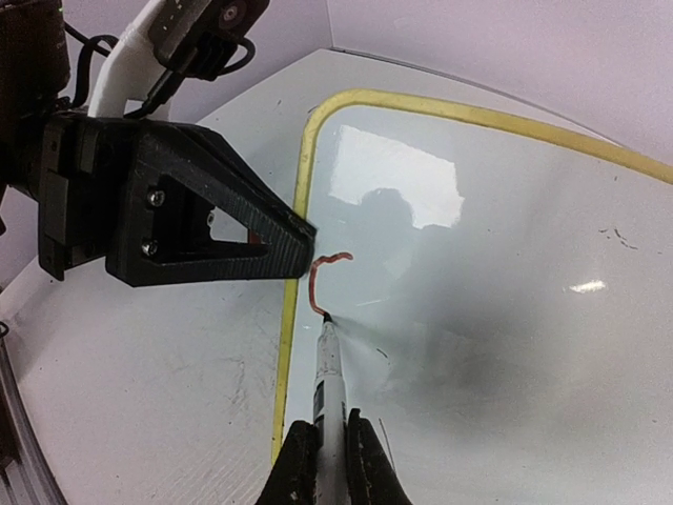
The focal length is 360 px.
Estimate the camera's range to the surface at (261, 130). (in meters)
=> It's about 0.465m away.
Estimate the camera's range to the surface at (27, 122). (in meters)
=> It's about 0.134m away.
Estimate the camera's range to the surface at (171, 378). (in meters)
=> It's about 0.268m away.
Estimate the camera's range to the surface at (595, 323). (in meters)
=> It's about 0.101m away.
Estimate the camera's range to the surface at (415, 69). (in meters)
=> It's about 0.529m away.
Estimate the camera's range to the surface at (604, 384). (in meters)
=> It's about 0.104m away.
